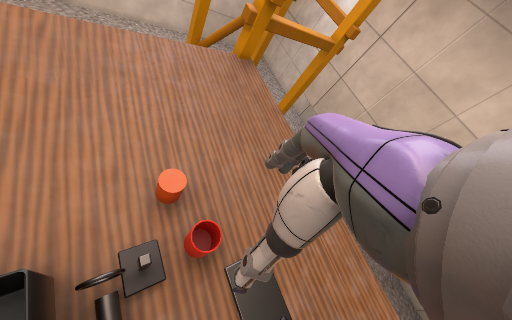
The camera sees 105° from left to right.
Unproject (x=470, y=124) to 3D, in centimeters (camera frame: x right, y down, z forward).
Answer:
(94.1, -15.6, 87.0)

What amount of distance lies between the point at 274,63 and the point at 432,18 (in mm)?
1690

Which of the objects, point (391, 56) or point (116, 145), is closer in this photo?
point (116, 145)

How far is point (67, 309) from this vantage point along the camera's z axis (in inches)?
10.77

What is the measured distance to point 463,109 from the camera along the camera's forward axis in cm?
88.1

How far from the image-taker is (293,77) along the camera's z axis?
221.5 centimetres

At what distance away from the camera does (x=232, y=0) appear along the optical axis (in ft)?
6.293

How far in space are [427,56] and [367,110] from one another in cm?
34.8

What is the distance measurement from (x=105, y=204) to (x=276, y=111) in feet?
1.963

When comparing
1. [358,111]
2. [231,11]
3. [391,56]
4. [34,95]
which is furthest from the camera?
[231,11]

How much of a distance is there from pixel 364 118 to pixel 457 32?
50.9 cm

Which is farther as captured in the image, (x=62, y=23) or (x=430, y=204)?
(x=62, y=23)

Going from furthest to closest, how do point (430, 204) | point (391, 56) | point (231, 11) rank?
point (231, 11)
point (391, 56)
point (430, 204)

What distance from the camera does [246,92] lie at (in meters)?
0.733

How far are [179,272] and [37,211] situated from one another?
241 millimetres

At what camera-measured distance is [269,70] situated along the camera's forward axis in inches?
96.21

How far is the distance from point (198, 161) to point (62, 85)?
12.85 inches

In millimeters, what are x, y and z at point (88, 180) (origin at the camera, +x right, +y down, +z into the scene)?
(-305, 37, 361)

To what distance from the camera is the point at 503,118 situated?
797 millimetres

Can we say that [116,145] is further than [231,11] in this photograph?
No

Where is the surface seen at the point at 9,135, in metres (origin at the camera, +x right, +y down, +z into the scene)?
(-0.424, -0.042, 0.341)

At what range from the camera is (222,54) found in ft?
2.586

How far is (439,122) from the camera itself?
94.8 cm
